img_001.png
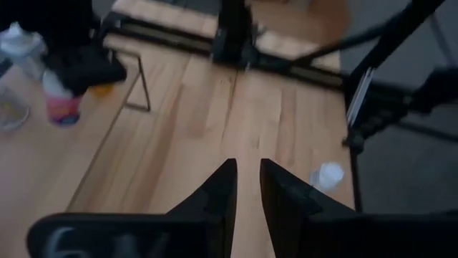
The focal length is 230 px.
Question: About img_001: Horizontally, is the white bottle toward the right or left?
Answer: right

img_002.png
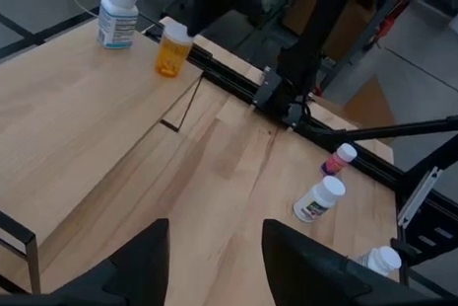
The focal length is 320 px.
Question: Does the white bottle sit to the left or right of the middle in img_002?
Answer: left

